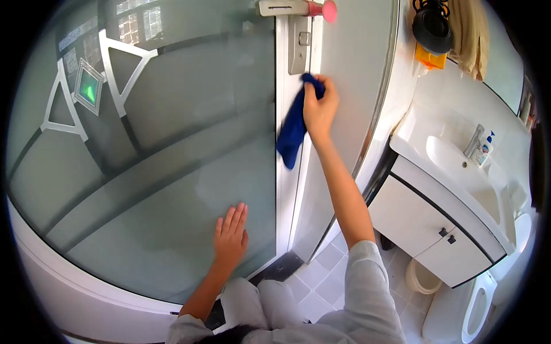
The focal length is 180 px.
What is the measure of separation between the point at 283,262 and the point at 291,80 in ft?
2.89

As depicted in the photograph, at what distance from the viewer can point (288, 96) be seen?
0.947ft

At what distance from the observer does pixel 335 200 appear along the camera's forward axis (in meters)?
0.30

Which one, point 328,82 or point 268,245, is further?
point 268,245

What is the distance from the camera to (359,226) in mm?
275

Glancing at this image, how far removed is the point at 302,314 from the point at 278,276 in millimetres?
319

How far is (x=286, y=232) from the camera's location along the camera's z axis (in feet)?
2.25

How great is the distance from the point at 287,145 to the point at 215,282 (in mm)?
339

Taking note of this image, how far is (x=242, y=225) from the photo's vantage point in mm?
386

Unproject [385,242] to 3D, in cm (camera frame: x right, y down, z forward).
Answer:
(68.3, 45.1, 85.3)

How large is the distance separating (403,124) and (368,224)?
1.446ft

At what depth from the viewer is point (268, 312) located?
19.58 inches

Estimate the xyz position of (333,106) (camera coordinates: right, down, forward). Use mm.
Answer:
(99, -104, 269)

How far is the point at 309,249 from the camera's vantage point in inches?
33.91

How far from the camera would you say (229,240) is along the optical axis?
36.6 cm

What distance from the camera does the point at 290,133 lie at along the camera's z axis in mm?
301

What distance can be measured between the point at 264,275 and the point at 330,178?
0.77 metres

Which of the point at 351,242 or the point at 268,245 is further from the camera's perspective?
the point at 268,245

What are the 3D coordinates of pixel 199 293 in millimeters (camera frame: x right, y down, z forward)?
(-170, 286, 300)

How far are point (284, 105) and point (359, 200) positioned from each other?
212 millimetres
